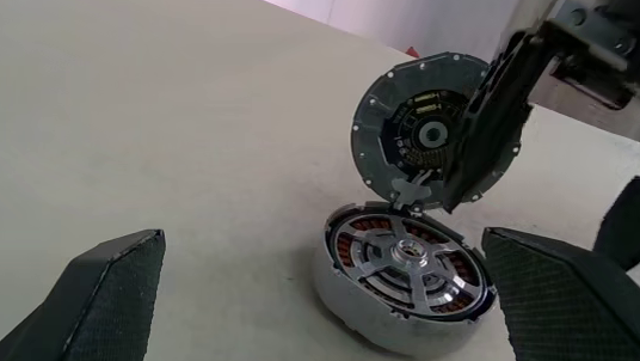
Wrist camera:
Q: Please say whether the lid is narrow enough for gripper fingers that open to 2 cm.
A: no
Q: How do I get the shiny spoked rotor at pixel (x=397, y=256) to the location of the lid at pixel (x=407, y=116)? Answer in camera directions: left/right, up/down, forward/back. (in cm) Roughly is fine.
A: 1 to the right / 7 up / 1 forward
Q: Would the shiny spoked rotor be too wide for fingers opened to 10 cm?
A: no
